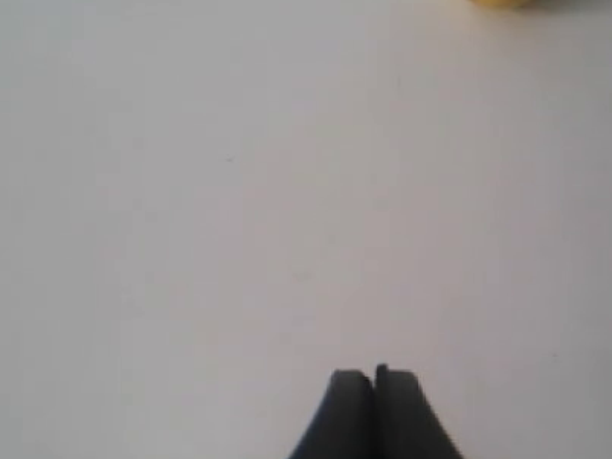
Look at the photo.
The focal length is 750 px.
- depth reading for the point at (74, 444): 0.32 metres
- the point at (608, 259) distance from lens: 0.30 metres
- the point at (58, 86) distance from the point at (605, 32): 0.27 metres
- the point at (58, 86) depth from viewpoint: 0.39 metres
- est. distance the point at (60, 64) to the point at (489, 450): 0.28 metres
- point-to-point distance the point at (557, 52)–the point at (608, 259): 0.10 metres
